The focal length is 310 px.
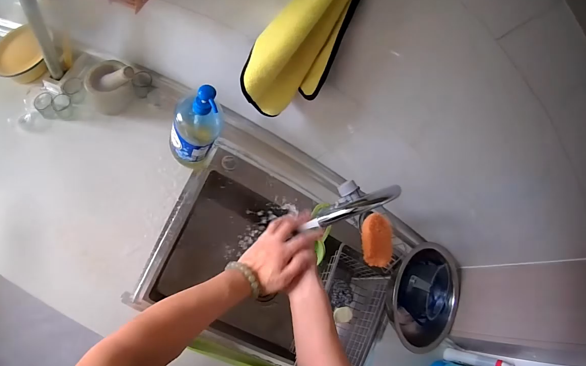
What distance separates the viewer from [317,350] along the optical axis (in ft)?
1.389

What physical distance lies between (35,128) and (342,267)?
0.913 metres

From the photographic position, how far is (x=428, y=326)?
0.795 m

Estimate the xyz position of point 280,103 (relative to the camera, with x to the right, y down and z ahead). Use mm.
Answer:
(-20, -155, 597)

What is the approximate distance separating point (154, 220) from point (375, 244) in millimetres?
484

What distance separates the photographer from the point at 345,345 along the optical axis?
2.759ft

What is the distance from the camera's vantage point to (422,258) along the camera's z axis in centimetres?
90.6

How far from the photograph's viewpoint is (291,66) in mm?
489

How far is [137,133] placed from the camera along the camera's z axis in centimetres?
67.8

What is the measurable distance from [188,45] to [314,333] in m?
0.631

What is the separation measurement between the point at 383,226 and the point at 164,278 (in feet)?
1.946

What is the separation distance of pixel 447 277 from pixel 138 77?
100.1 centimetres

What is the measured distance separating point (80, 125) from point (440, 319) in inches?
44.46

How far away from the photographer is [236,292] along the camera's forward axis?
0.431 metres

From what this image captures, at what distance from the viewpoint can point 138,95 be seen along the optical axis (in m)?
0.681

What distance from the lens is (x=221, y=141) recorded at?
0.754 metres

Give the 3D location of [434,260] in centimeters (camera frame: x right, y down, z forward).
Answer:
(46.4, 22.1, 91.1)

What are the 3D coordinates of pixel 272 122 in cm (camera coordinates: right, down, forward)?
(-4.4, -14.2, 72.2)
